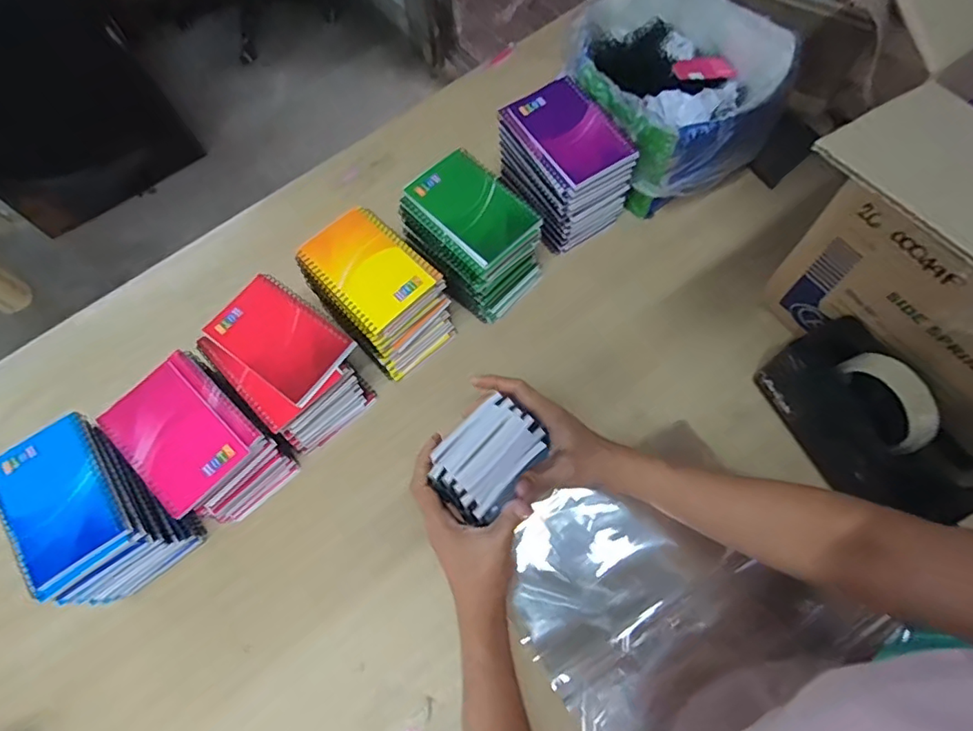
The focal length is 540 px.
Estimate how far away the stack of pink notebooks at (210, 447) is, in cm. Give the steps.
Edge pixels: (141, 381), (252, 511)
True size ≈ 16.8 cm
Size in pixels = sqrt((252 - 141)^2 + (511 - 381)^2) = 171 px
Distance = focal length * true size / size in pixels = 540 * 16.8 / 171 = 53.1 cm
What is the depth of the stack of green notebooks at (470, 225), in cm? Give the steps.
Edge pixels: (415, 178), (528, 291)
True size ≈ 17.5 cm
Size in pixels = sqrt((528 - 415)^2 + (291 - 178)^2) = 160 px
Distance = focal length * true size / size in pixels = 540 * 17.5 / 160 = 59.1 cm
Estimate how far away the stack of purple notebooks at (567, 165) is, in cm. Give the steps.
Edge pixels: (520, 98), (607, 228)
True size ≈ 17.9 cm
Size in pixels = sqrt((607 - 520)^2 + (228 - 98)^2) = 156 px
Distance = focal length * true size / size in pixels = 540 * 17.9 / 156 = 62.0 cm
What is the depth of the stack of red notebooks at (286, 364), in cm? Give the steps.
Edge pixels: (230, 302), (347, 424)
True size ≈ 17.3 cm
Size in pixels = sqrt((347 - 230)^2 + (424 - 302)^2) = 169 px
Distance = focal length * true size / size in pixels = 540 * 17.3 / 169 = 55.3 cm
